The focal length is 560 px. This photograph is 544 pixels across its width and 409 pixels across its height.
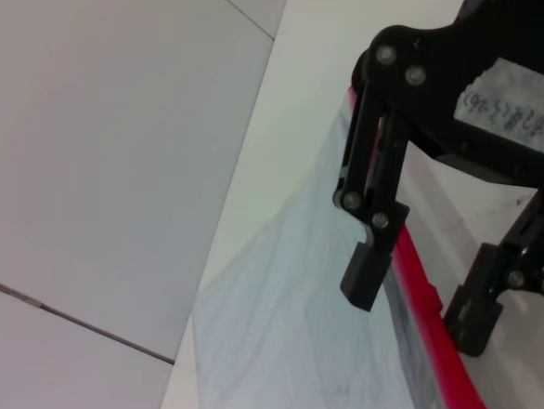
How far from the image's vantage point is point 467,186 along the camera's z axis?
29.6 cm

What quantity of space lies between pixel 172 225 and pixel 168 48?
0.16m

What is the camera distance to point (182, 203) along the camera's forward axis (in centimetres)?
48.4

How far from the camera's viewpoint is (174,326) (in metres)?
0.45

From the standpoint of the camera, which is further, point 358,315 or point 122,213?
point 122,213

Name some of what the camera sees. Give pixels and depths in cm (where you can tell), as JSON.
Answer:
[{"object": "pale-blue translucent pouch", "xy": [287, 336], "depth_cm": 34.7}, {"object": "zipper", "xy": [412, 263]}]

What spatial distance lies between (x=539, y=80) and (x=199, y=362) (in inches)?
13.13

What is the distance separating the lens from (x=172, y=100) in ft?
1.65

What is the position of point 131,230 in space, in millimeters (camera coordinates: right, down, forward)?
(-111, 21, 447)

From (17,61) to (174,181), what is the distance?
149 millimetres

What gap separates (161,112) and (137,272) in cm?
14.4

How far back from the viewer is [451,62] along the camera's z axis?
14.3 cm

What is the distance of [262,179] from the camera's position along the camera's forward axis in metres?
0.49

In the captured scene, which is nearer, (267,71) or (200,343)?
(200,343)

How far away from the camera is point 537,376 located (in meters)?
0.22

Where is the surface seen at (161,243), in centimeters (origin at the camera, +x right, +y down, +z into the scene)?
(-9.0, 3.2, 46.2)

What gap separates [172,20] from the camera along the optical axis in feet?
1.72

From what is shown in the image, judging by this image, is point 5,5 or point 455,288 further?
point 5,5
